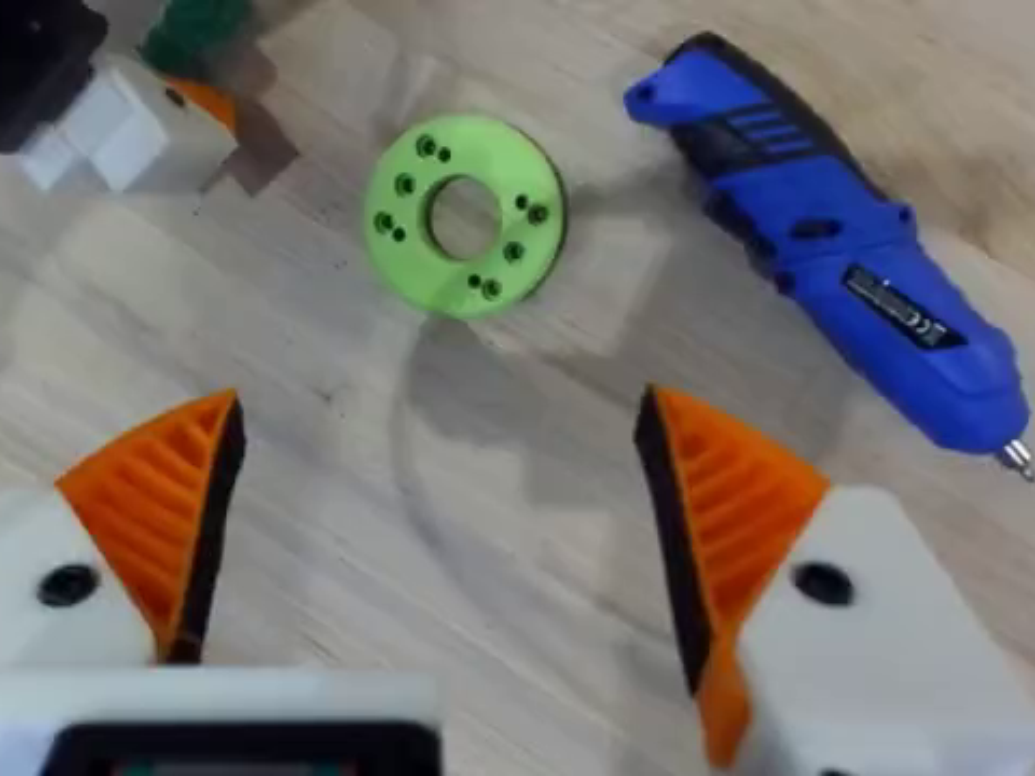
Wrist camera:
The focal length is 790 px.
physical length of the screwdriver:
20 centimeters
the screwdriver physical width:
6 centimeters
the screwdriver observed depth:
30 centimeters
